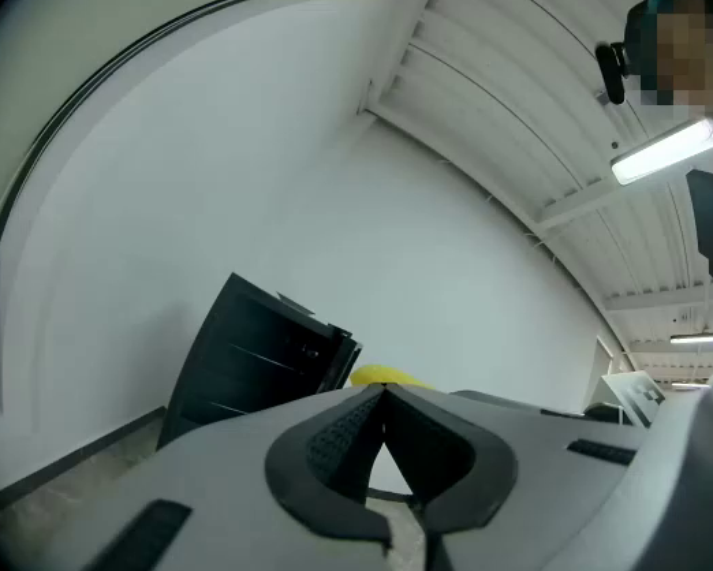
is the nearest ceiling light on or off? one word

on

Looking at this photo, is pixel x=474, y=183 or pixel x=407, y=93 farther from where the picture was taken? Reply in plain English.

Depth comparison of pixel x=474, y=183 and pixel x=407, y=93: the farther is pixel x=474, y=183.

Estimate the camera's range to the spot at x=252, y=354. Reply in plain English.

From the viewpoint of this photo, the spot at x=252, y=354 is 2.3 feet away.

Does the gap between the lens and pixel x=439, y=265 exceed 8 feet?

no

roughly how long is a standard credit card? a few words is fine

about 8.6 cm

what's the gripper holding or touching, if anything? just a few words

nothing, it's empty

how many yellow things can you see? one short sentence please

there's one yellow thing.

